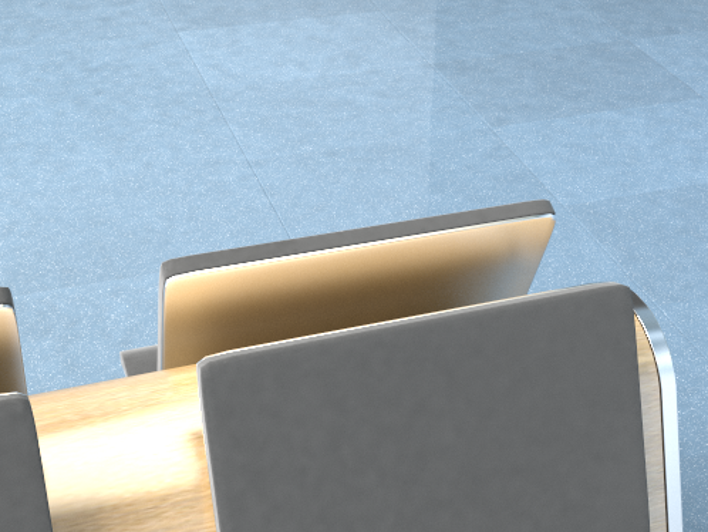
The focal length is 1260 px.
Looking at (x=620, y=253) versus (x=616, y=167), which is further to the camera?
(x=616, y=167)

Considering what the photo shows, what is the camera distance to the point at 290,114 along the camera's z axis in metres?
3.79

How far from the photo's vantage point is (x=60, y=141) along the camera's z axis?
3.62 metres

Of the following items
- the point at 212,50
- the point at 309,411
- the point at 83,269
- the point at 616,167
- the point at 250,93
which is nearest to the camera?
the point at 309,411

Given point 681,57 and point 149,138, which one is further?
point 681,57

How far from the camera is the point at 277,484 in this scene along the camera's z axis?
1.31 meters

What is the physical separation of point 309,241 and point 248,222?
1794mm

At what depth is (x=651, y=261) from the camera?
3.12 metres

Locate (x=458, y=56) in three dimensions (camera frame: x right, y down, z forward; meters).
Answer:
(0.35, -0.70, 4.18)

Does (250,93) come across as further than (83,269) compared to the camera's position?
Yes

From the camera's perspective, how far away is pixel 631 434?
4.69 ft

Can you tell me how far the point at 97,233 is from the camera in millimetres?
3199

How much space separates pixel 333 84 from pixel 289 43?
361mm

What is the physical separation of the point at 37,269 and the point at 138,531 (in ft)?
5.94

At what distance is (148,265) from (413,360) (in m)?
1.83

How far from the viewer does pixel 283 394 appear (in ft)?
4.26

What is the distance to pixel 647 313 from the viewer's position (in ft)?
5.05

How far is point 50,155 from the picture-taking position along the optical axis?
355cm

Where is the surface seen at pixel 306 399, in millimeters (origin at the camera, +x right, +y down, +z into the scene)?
(-49, 137, 1307)

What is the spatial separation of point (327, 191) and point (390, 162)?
9.5 inches

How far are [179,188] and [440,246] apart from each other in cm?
197

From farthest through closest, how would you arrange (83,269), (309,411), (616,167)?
(616,167) > (83,269) > (309,411)

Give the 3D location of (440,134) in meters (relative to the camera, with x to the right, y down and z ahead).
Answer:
(0.25, -0.39, 3.69)
